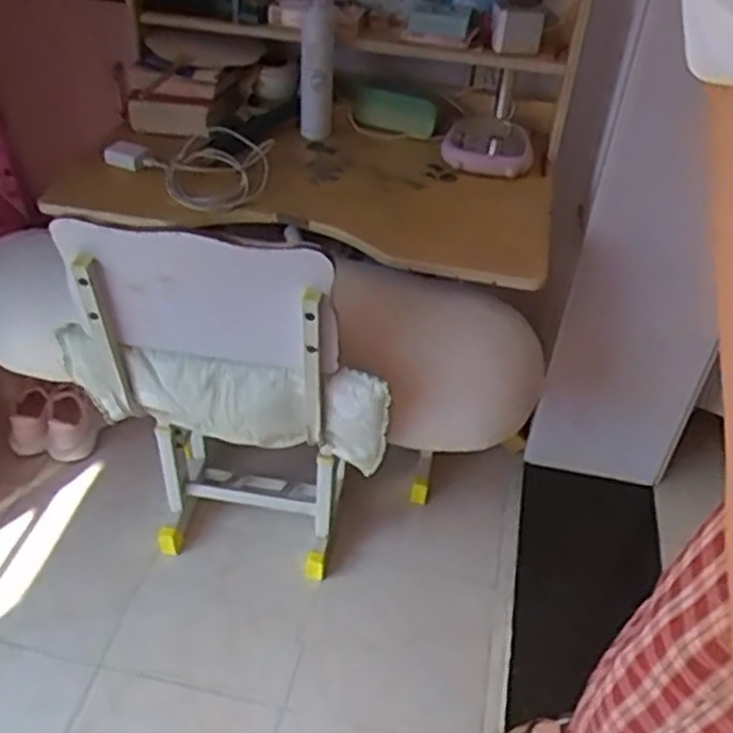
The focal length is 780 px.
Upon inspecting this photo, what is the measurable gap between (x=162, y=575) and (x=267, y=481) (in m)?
0.252

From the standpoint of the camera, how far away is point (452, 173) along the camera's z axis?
1.259 metres

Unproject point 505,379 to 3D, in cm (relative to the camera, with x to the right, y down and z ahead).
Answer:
(20.3, 1.9, 114.3)

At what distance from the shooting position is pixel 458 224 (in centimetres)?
123.8

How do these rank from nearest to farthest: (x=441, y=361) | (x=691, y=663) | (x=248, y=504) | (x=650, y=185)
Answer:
(x=691, y=663) < (x=441, y=361) < (x=650, y=185) < (x=248, y=504)

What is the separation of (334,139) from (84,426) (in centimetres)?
72.1

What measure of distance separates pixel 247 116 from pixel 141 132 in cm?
19.3

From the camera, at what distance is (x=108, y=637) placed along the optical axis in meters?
1.244

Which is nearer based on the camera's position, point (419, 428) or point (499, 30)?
point (419, 428)

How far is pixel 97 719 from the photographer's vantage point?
114.9 centimetres

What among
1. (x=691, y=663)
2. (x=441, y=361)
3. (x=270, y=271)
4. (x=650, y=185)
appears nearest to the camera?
(x=691, y=663)

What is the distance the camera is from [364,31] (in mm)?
1341

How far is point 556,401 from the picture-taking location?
54.35 inches

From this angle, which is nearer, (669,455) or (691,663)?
(691,663)

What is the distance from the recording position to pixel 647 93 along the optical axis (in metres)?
1.124

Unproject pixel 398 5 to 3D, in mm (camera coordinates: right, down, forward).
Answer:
(55, -613, 1333)

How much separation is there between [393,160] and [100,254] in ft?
1.923

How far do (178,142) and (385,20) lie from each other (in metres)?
0.412

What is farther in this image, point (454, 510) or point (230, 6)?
point (454, 510)

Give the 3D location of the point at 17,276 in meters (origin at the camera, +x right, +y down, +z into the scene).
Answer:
(-0.503, -0.130, 1.132)

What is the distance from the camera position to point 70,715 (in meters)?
1.166

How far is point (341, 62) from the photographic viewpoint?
131.7 cm

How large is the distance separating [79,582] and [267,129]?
0.832 metres
